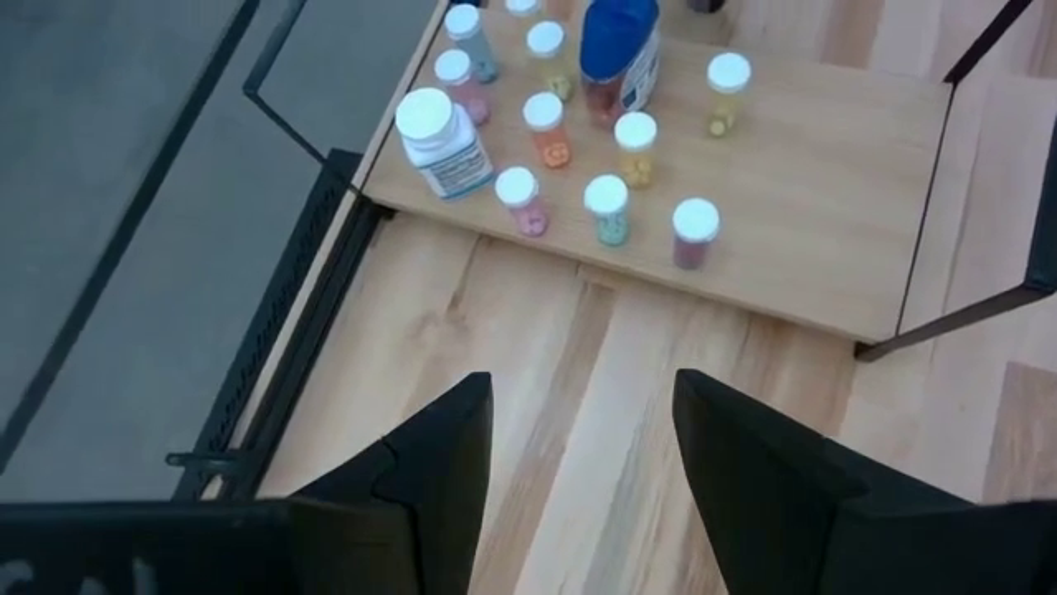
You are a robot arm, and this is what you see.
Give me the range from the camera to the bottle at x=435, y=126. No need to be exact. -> ~0.35m.
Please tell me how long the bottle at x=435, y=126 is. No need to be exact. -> ~0.09m.
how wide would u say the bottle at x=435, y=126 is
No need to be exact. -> ~0.05m.
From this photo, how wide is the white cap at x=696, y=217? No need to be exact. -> ~0.03m.
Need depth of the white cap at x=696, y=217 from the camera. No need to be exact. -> ~0.32m.
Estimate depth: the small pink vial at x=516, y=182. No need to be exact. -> ~0.35m.
